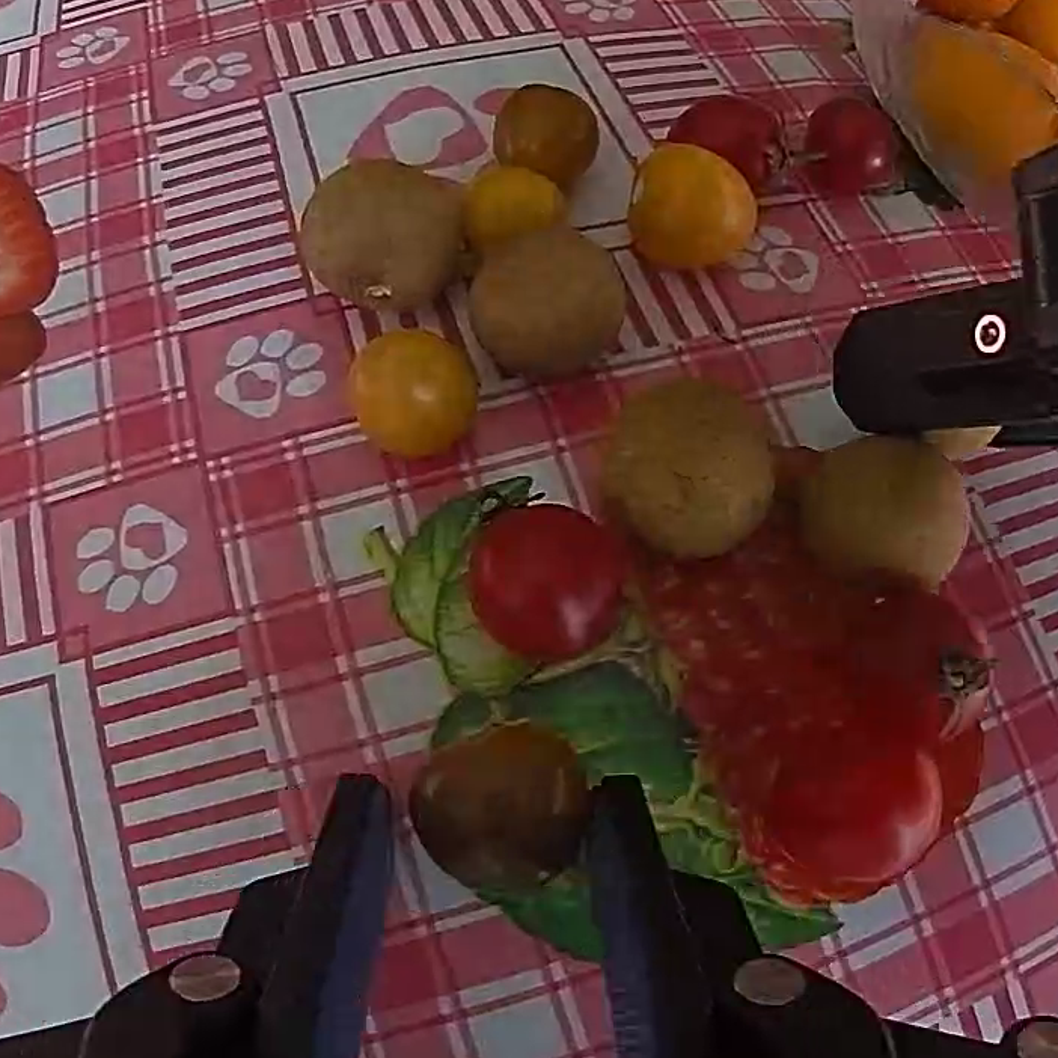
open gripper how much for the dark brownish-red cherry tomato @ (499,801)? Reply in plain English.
About 2.4 cm across.
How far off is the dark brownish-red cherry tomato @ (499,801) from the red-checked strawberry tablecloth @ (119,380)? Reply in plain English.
Roughly 10.0 cm in a straight line.
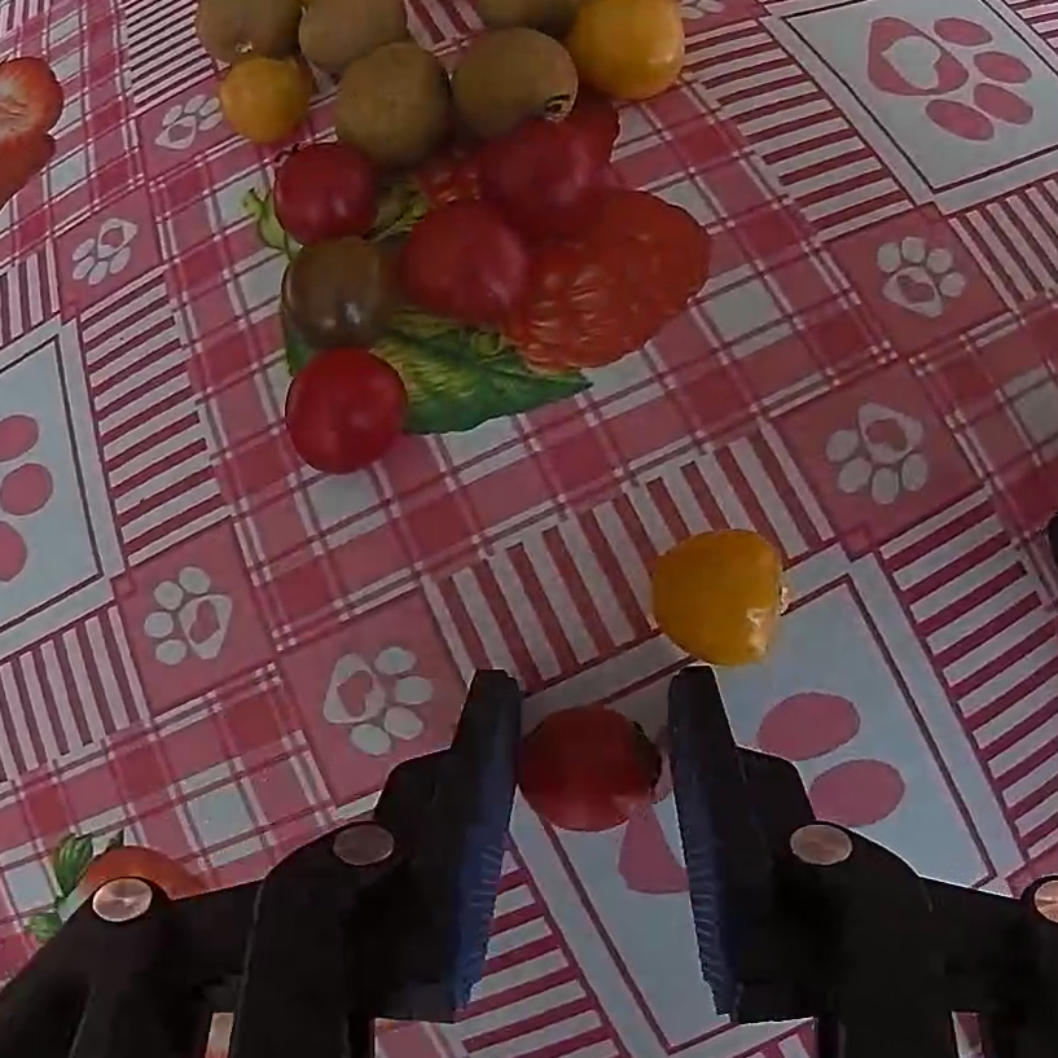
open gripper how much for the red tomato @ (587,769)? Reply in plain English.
About 2.0 cm across.
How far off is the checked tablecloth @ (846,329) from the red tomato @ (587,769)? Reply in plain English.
Roughly 9.2 cm in a straight line.
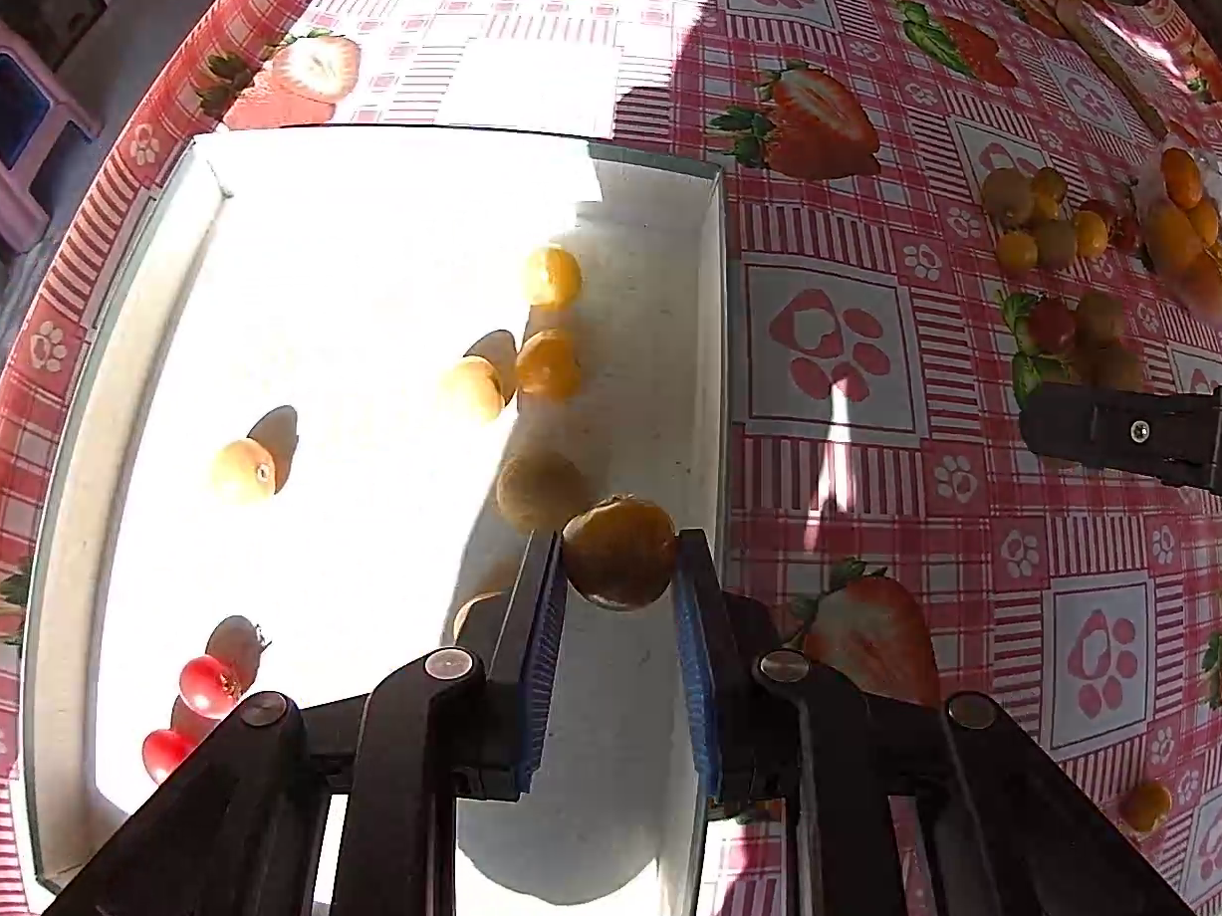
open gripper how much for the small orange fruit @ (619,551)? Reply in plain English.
About 2.2 cm across.
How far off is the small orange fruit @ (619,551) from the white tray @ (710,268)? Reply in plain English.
Roughly 11.0 cm in a straight line.
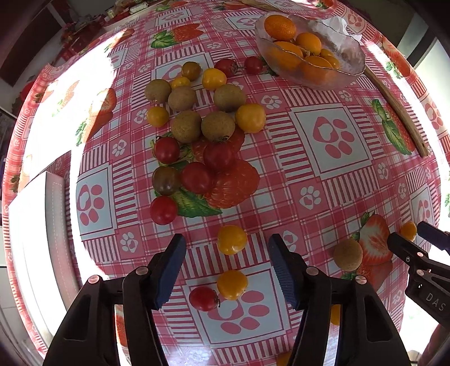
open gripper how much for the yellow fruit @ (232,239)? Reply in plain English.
About 2.0 cm across.
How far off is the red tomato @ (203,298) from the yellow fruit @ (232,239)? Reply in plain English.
Roughly 4.8 cm in a straight line.
